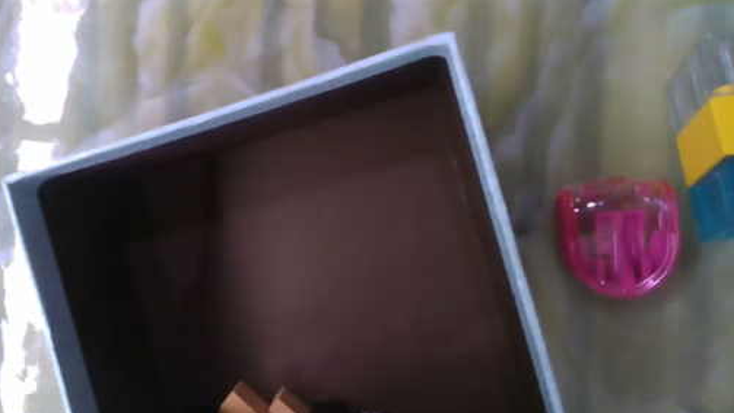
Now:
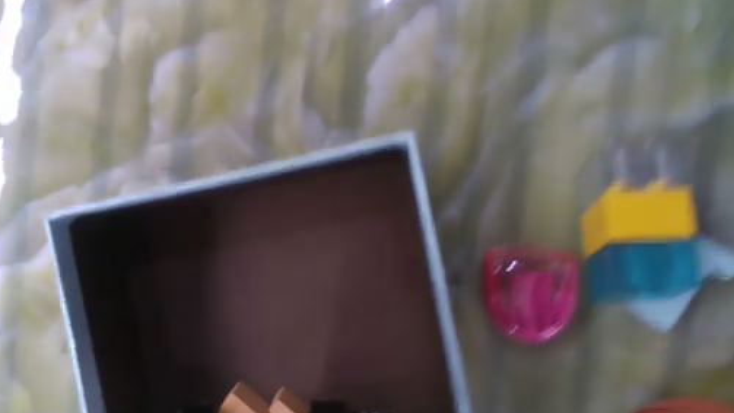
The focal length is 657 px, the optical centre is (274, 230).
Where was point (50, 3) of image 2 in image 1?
out of view
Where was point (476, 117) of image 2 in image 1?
[531, 26]
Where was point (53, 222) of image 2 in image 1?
[13, 188]
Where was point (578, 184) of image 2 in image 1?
[669, 98]
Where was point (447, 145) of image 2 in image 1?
[497, 65]
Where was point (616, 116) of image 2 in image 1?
[711, 7]
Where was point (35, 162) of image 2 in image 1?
[14, 133]
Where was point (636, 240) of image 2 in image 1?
out of view
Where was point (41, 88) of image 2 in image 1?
[13, 46]
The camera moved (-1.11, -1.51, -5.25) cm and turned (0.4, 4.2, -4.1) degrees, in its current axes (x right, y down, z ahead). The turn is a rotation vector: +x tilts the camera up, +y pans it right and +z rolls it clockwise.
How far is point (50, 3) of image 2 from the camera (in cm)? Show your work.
Same point in image 1: out of view, so can't triangulate
Depth by eye ~ 32.8 cm
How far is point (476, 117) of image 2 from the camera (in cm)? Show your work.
Same point in image 1: (531, 26)
Lens distortion: small
Without the rotation = (531, 26) rotated by (-0.4, -4.2, 4.1) degrees = (490, 53)
Shift in y = 53 - 117 = -64 px
Pixels from centre = 53 - 230 = -177 px
Depth = (focal length * move down - pixels from centre * move ahead) / shift = (657 * (-1.51) - (-177) * (-5.25)) / (-64) = (-992.07 - 929.25) / (-64) = -1921.32 / (-64) = 30.0 cm
